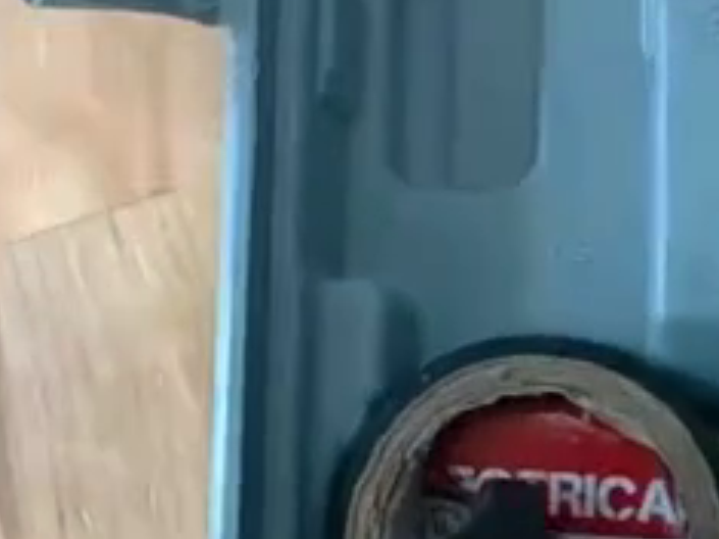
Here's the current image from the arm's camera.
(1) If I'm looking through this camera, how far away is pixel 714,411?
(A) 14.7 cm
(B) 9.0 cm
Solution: B
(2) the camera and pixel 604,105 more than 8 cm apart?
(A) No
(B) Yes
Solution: B
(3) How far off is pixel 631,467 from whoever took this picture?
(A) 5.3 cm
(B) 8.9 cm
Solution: B
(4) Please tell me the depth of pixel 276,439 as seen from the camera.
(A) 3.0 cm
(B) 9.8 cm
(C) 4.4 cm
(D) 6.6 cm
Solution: B
